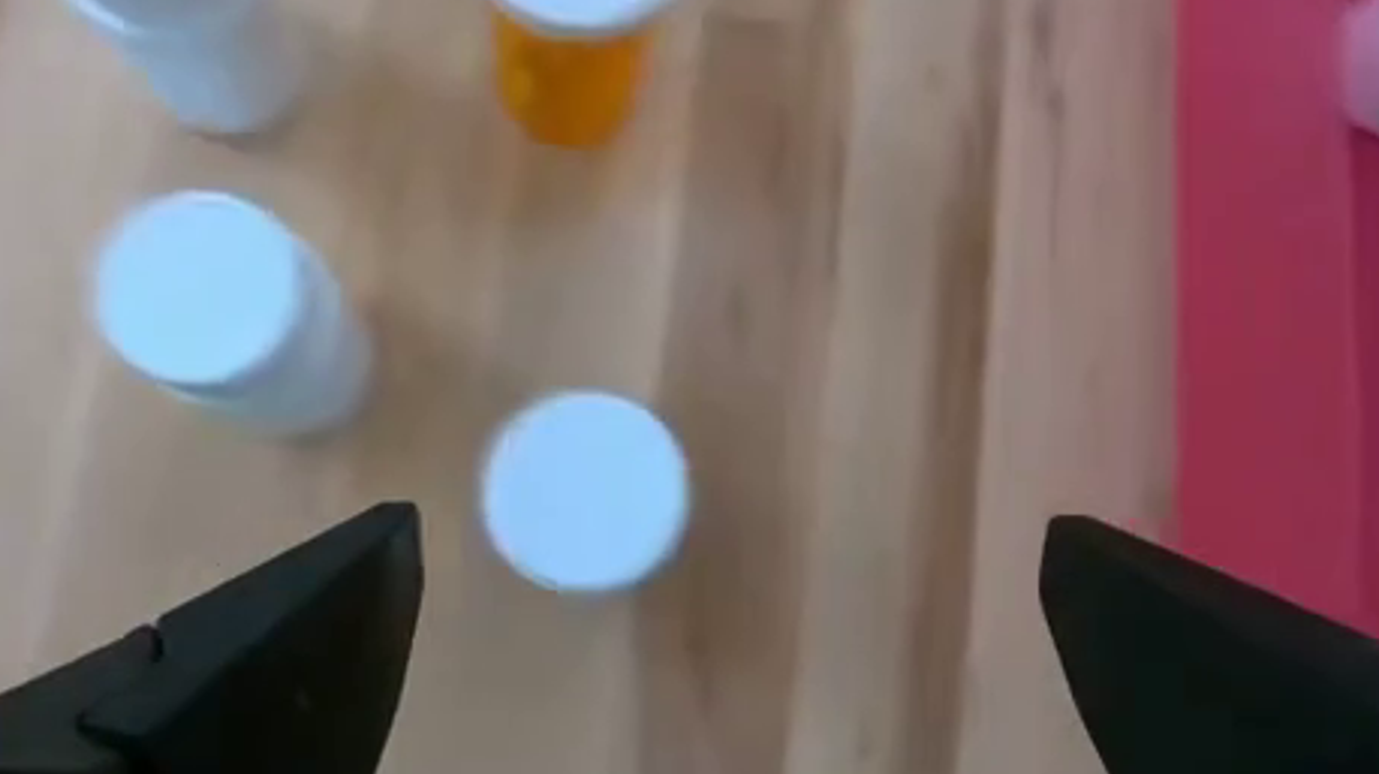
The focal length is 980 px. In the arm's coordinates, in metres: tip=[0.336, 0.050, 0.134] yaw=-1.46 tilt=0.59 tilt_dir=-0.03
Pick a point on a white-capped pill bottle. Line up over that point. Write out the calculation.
White-capped pill bottle: at (585, 489)
Where the gripper would land: (654, 599)
Offset right in the image ≈ -0.018 m
Offset up in the image ≈ 0.018 m
Image right, in the arm's axes = (cos(yaw), sin(yaw)) = (cos(-1.46), sin(-1.46)) = (0.111, -0.994)
Image up, in the arm's axes = (-sin(yaw), cos(yaw)) = (0.994, 0.111)
Move = offset right × image right + offset up × image up = -0.018 × (0.111, -0.994) + 0.018 × (0.994, 0.111) = (0.016, 0.020) m
New position = tip + move = (0.336, 0.050) + (0.016, 0.020) = (0.352, 0.070) m
Distance to move = √(0.016² + 0.020²) = 0.026 m
Lined up before the move (within 0.02 m)? 0.026 ≥ 0.02, so no
